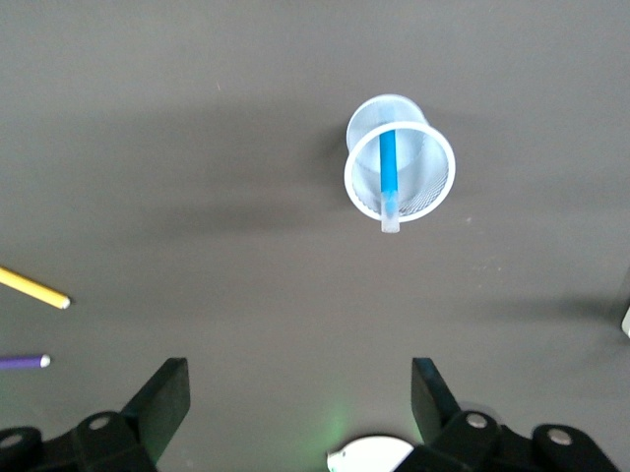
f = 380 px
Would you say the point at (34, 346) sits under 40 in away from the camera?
yes
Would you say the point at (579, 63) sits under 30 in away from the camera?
yes
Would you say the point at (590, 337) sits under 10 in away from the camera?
no
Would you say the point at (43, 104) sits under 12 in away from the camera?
no
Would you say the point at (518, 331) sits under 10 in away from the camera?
no
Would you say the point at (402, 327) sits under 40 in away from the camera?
yes
